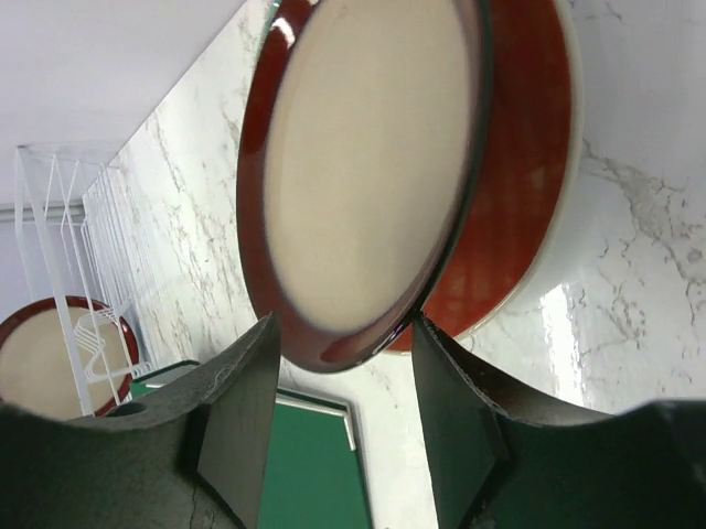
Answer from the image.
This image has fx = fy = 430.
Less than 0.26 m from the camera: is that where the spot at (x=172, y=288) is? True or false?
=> False
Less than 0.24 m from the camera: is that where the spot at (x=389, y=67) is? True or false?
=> True
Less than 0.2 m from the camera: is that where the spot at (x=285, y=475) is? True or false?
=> False
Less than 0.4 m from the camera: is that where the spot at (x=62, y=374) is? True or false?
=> False
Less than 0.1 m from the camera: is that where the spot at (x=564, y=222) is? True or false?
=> False
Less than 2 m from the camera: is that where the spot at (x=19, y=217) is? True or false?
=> True
